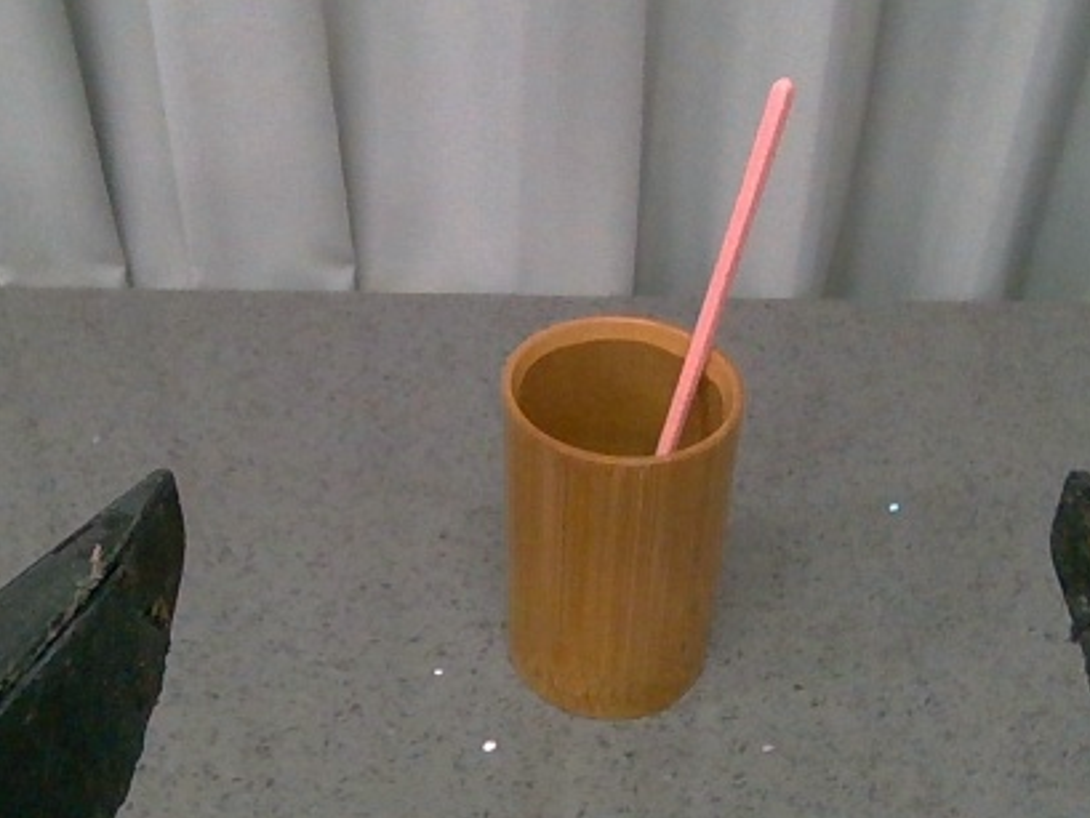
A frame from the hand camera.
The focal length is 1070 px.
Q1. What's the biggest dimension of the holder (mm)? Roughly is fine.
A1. Around 149 mm long.

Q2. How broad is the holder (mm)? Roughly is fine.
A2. It measures about 76 mm.

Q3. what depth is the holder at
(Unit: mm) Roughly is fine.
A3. Approximately 345 mm.

